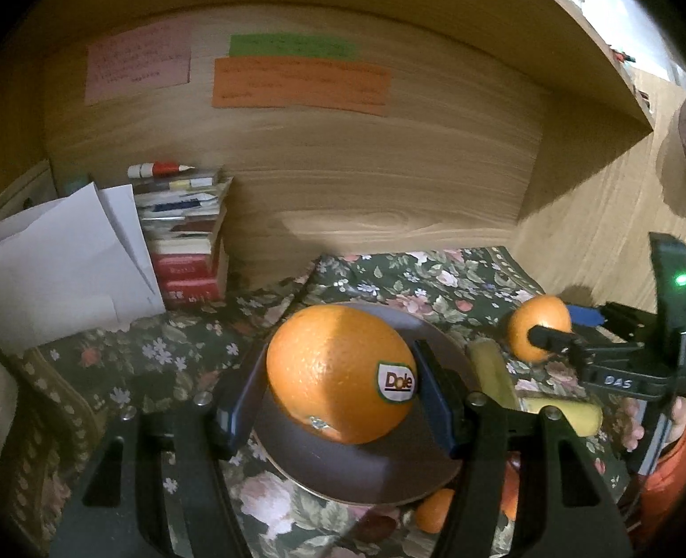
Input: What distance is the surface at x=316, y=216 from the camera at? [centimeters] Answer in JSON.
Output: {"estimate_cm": 35.6}
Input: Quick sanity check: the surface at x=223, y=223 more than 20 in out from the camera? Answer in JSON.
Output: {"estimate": false}
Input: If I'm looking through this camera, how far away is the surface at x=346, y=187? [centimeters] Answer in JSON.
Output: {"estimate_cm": 34.3}
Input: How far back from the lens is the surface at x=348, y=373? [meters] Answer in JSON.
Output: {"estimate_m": 0.088}
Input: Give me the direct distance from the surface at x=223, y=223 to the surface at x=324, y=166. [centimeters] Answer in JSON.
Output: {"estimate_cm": 14.8}
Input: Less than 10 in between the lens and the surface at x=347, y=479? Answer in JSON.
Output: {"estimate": true}
